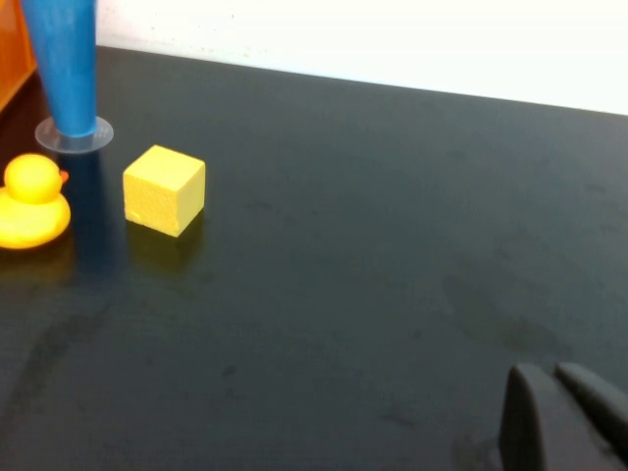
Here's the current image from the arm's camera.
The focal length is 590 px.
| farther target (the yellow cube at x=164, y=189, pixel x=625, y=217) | pixel x=625, y=217 |
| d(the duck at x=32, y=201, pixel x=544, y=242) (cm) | 38 |
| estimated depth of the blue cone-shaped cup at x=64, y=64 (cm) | 44 |
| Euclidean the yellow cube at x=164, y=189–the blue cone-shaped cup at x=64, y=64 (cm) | 13 |
